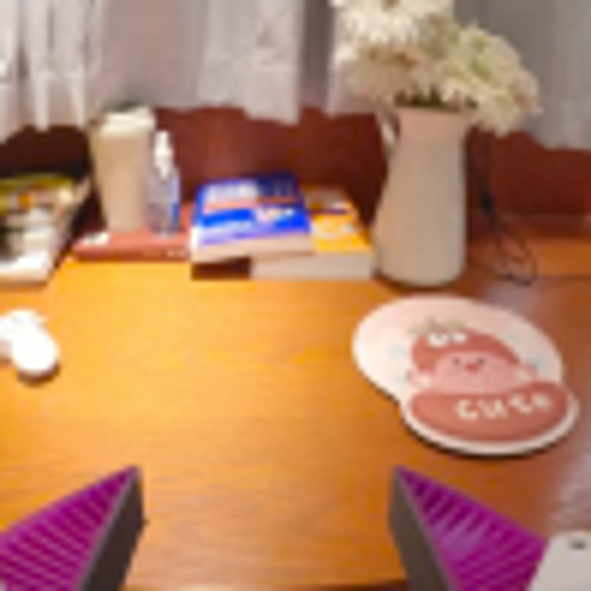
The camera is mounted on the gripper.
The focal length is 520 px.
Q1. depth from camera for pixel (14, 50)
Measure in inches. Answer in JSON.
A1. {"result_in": 18.4}

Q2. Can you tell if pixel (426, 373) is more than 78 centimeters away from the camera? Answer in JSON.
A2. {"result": false}

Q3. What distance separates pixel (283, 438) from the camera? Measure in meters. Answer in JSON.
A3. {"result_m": 0.418}

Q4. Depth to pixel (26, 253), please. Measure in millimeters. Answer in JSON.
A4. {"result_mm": 602}

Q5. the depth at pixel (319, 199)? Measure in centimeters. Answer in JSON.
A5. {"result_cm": 75.0}

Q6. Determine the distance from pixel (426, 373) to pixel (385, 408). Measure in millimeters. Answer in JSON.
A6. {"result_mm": 63}

